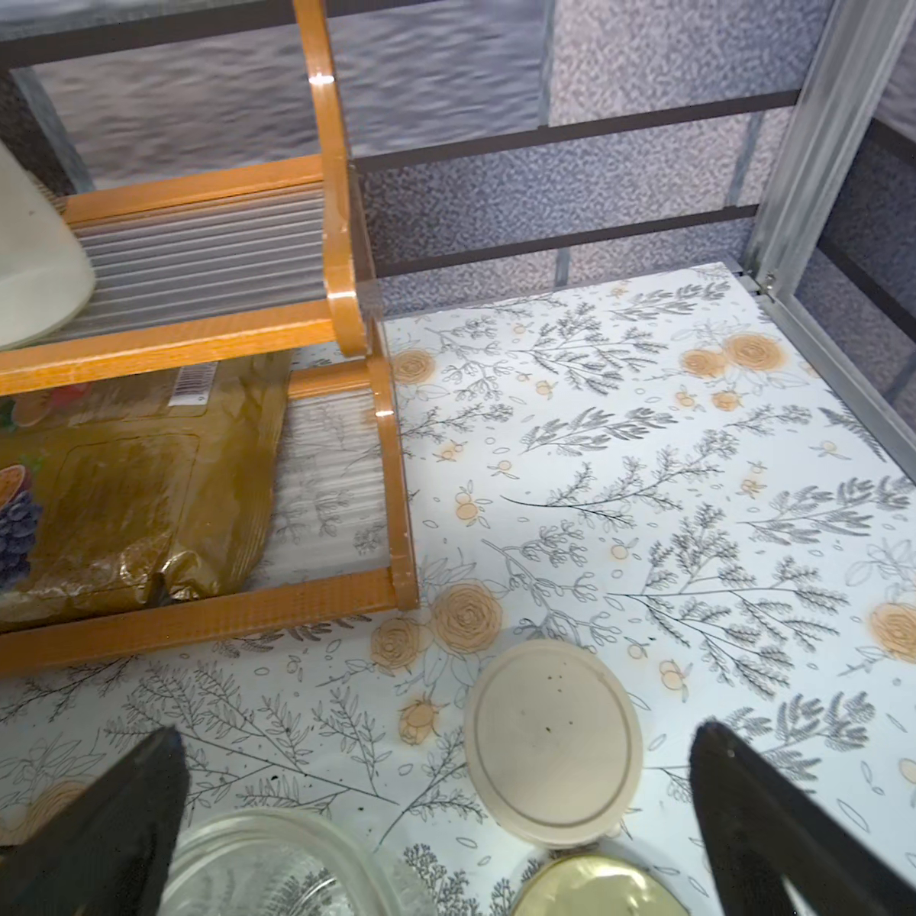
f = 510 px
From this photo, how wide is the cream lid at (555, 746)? Approx. 7.7 centimetres
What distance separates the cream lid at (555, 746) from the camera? Approx. 23.0 centimetres
